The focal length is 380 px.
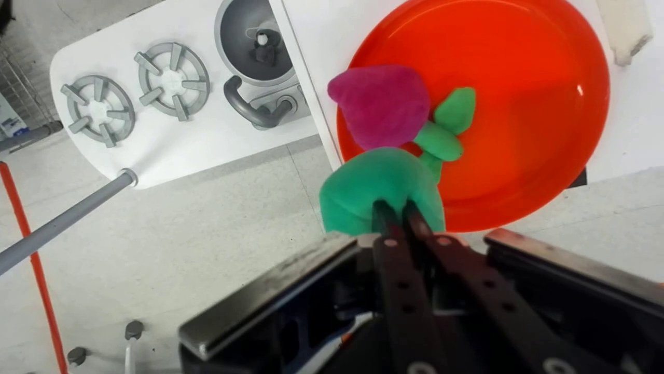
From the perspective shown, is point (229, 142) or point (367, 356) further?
point (229, 142)

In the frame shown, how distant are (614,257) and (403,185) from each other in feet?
4.548

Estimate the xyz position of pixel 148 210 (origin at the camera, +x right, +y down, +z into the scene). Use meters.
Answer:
(-0.645, 0.084, 1.341)

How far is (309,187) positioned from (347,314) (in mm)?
1124

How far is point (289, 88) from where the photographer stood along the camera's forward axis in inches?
26.45

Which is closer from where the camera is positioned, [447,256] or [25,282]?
[447,256]

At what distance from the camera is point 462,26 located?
0.858 ft

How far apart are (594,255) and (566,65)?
1218mm

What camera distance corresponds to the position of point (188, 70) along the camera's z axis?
673 millimetres

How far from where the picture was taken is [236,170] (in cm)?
124.6

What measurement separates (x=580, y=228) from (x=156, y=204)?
139.8 cm

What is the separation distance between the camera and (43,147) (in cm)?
127.8

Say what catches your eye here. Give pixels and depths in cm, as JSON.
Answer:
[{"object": "orange plate", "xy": [529, 124], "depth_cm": 28.2}]

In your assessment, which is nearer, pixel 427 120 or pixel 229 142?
pixel 427 120

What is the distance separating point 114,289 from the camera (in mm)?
1498

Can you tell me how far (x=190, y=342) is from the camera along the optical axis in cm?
8.3

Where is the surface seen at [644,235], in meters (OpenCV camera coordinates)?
(0.964, 0.150, 1.171)

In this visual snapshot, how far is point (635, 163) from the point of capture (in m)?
0.289
